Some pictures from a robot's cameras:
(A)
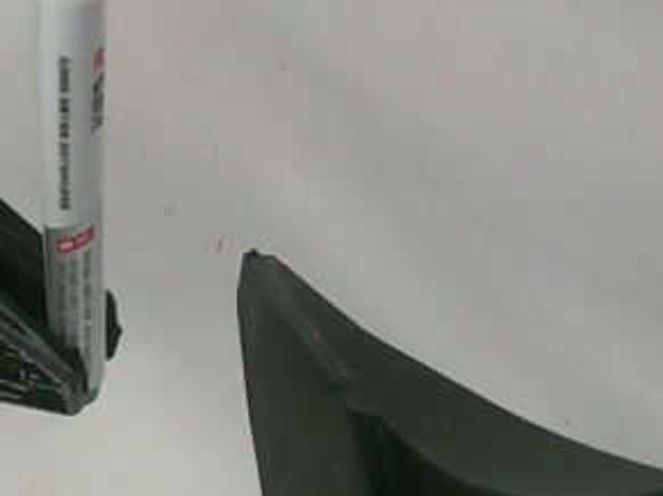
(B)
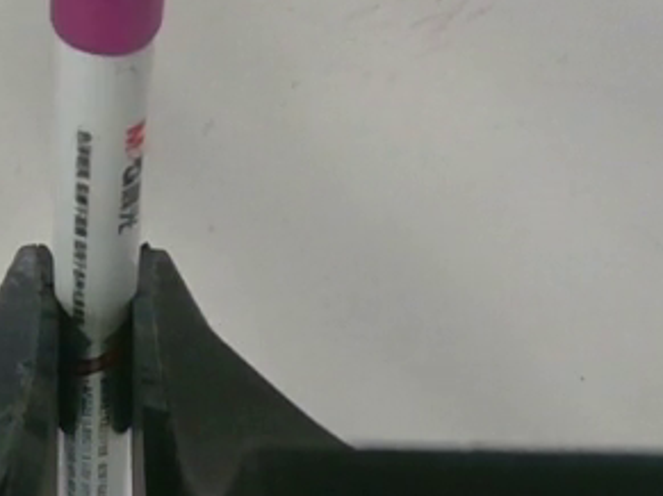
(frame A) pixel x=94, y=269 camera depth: 169 mm
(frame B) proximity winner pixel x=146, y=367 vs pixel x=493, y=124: pixel x=146, y=367
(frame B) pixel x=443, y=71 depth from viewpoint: 448 mm
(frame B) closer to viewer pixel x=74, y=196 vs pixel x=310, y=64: pixel x=74, y=196
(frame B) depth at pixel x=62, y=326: 105 mm
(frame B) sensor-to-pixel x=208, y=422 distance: 84 mm
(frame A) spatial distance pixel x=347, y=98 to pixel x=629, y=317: 146 mm
